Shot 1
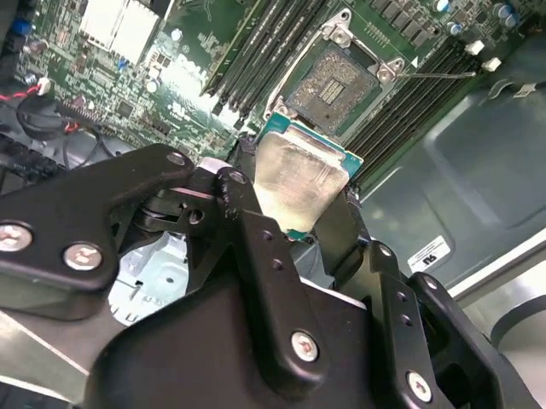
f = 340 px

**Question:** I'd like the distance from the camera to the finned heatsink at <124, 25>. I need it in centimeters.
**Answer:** 24.1 cm

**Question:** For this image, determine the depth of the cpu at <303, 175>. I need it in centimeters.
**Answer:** 14.4 cm

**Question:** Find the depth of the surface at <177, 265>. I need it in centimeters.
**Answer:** 27.6 cm

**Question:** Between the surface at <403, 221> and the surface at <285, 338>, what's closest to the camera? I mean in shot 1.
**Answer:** The surface at <285, 338>

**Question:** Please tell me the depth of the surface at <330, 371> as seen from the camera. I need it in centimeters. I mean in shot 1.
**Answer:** 6.8 cm

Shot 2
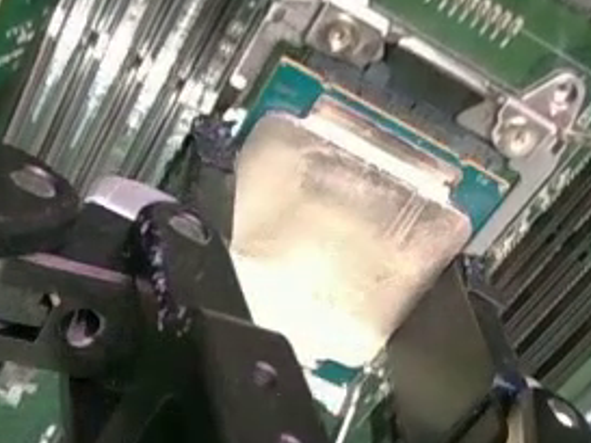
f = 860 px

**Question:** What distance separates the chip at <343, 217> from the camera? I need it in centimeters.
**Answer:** 14.5 cm

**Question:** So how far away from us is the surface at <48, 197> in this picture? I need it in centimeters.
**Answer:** 10.3 cm

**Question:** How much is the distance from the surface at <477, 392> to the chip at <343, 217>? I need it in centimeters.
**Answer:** 3.7 cm

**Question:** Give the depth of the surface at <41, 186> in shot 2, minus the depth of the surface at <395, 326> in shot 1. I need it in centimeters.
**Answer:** 2.5 cm

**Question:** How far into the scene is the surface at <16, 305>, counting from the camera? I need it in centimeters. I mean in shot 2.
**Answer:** 9.9 cm

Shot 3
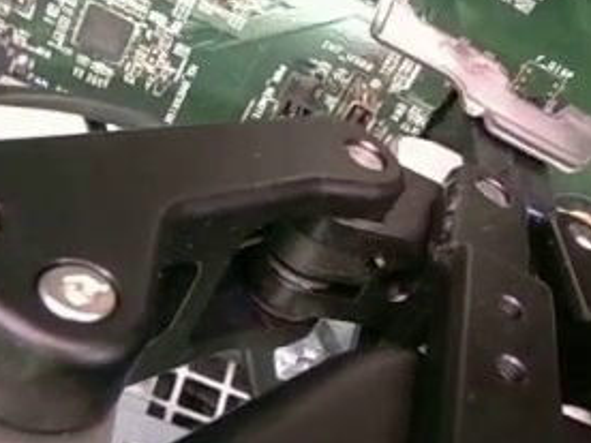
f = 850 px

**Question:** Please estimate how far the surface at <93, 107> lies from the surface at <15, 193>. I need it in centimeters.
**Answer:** 12.6 cm

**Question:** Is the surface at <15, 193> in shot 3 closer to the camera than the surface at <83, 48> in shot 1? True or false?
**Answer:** True

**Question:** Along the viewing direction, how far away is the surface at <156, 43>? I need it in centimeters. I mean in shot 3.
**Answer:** 20.0 cm

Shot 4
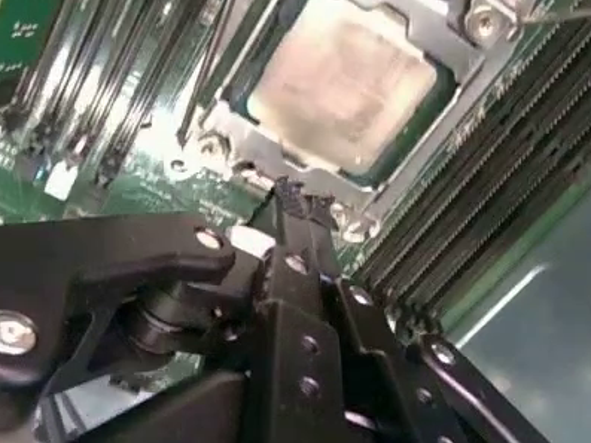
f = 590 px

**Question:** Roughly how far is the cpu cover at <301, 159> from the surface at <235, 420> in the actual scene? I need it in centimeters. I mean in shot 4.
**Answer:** 11.3 cm

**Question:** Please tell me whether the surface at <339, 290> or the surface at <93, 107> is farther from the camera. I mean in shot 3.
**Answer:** The surface at <93, 107>

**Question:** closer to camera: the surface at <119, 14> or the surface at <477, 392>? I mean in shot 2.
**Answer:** The surface at <477, 392>

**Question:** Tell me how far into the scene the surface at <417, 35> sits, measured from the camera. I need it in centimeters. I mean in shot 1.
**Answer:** 24.7 cm

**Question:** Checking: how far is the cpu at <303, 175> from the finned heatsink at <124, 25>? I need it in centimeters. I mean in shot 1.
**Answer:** 19.2 cm

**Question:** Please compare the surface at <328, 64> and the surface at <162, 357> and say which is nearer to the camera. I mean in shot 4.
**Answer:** The surface at <162, 357>

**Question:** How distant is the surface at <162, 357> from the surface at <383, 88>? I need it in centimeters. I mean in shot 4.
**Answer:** 10.2 cm

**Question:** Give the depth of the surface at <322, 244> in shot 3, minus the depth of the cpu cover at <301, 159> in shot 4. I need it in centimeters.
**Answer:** -7.1 cm

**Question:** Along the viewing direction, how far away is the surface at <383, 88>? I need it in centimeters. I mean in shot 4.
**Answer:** 17.0 cm

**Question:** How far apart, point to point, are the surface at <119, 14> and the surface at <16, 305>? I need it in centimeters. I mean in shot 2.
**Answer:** 9.9 cm

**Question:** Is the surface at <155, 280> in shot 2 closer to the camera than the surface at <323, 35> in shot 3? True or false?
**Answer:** True

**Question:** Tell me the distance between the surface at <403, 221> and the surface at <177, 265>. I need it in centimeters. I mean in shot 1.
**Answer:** 18.4 cm

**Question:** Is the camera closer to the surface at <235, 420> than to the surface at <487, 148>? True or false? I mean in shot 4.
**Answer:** True

